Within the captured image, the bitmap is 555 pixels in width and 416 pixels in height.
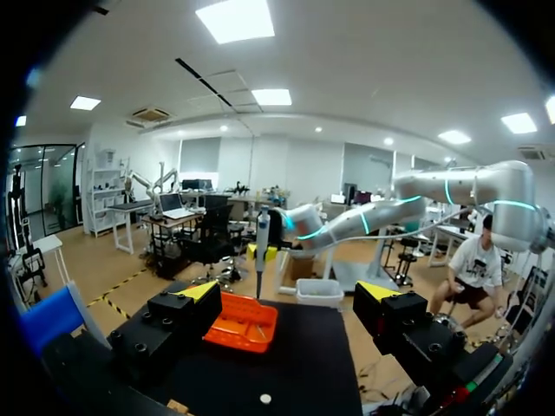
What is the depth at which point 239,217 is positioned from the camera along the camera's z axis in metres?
4.020

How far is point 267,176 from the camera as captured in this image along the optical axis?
16.655 ft

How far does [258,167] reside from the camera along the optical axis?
5.059 meters

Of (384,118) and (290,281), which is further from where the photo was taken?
(384,118)

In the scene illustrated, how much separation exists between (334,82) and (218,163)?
4.378 metres

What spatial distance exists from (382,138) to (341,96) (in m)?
2.001

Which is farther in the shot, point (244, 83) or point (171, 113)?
point (171, 113)

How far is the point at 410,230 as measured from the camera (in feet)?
6.748

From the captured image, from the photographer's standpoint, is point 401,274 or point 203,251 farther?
point 401,274

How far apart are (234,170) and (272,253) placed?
5.355 metres

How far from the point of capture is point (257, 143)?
5.124 m

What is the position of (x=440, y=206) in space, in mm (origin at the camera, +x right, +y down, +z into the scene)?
(3853, -255, 3397)

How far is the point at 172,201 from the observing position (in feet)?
6.603

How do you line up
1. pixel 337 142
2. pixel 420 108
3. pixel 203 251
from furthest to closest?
pixel 337 142, pixel 420 108, pixel 203 251

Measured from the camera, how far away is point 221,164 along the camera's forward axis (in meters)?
5.331

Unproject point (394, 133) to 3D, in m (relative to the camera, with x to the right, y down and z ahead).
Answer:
(2.318, -1.791, 3.185)

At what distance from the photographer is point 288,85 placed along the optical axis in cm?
216.7

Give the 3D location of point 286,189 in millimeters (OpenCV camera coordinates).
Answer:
(4, -773, 5142)

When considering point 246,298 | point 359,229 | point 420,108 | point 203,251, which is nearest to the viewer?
point 246,298

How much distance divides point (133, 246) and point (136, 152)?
296.7 cm

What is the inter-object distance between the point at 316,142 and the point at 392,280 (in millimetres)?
4139

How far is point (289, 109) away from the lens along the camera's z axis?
316.6 cm

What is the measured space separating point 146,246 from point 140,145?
11.352ft
